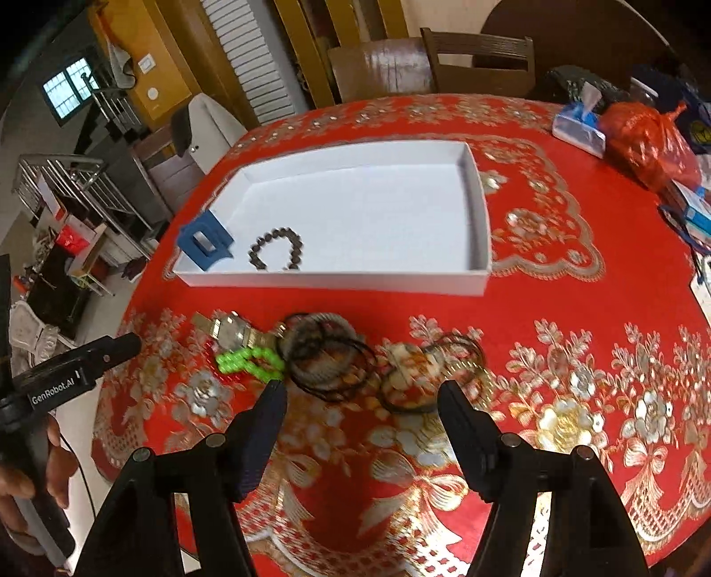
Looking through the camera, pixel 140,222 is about 167.0 centimeters away.
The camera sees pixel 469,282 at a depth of 19.4 centimeters.
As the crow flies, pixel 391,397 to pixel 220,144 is 97.9 centimeters.
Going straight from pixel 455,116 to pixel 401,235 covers 34.2 centimeters.
